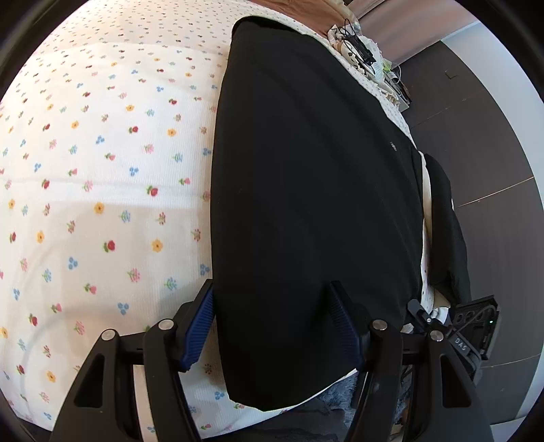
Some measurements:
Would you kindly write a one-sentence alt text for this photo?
A wrist camera view of a black gripper over dark fabric lying on a white, floral-patterned sheet.

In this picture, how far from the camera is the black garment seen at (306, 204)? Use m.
0.147m

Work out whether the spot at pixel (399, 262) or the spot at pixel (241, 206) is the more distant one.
the spot at pixel (399, 262)

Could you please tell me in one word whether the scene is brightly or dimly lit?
Brightly

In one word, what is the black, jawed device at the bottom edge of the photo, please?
Gripper

